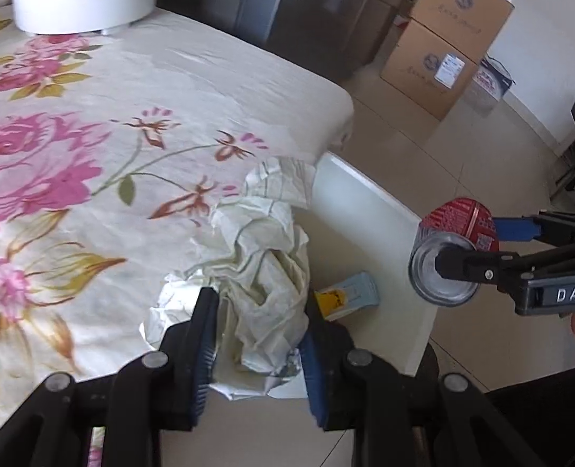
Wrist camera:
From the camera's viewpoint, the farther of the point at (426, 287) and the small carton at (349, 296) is the small carton at (349, 296).
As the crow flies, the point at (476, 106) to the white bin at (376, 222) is 167.7 cm.
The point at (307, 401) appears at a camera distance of 46.5 cm.
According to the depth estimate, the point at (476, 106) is 154.9 cm from the camera.
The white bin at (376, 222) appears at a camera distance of 39.6 cm.
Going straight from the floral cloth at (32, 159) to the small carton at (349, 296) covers 39.8 cm.
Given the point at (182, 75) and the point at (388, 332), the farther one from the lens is the point at (388, 332).
